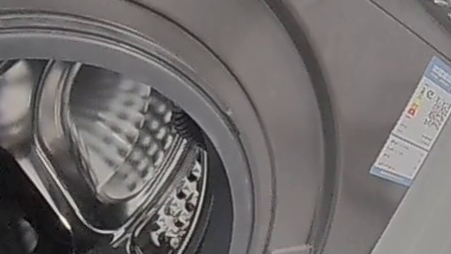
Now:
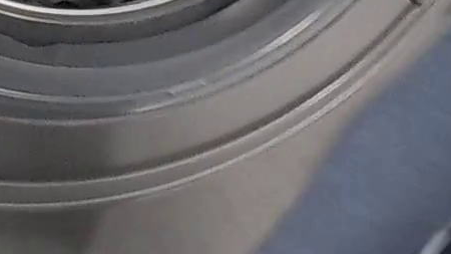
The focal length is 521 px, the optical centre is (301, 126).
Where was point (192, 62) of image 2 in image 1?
out of view
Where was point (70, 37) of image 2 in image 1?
out of view
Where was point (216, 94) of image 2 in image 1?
out of view
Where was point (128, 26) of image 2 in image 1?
out of view
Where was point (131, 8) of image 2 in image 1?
out of view
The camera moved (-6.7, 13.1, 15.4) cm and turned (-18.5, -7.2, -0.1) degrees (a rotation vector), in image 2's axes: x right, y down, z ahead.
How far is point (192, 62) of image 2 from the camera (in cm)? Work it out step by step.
Match in image 1: out of view, so can't triangulate
Depth ≈ 28.8 cm
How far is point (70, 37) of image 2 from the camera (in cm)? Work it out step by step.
Match in image 1: out of view, so can't triangulate
Depth ≈ 29.8 cm
